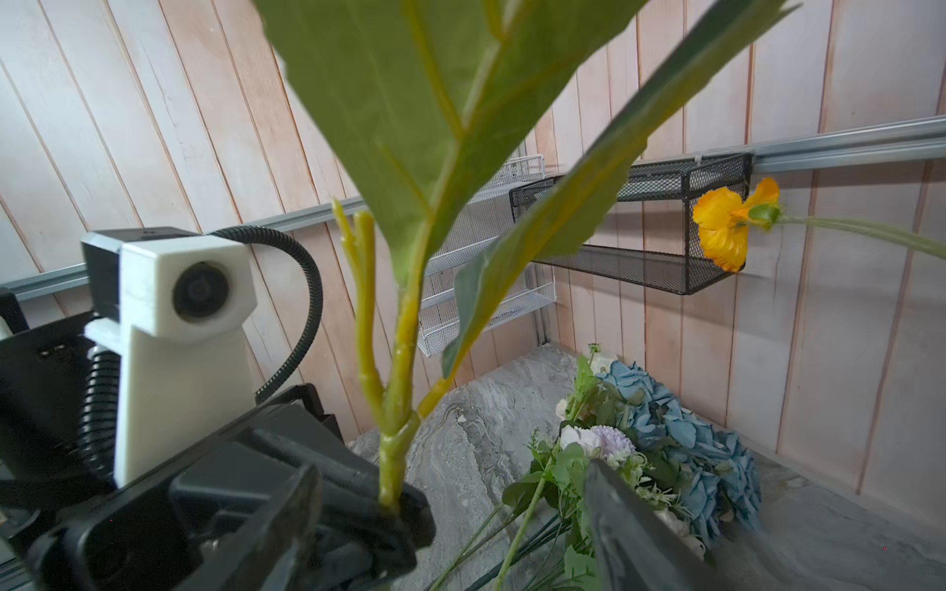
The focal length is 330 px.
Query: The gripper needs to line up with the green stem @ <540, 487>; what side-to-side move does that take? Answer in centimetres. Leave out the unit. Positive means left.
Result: -11.7
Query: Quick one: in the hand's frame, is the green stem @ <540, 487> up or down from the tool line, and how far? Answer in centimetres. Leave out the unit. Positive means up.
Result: -30.7
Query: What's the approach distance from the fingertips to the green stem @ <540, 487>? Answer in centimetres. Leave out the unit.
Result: 20.3
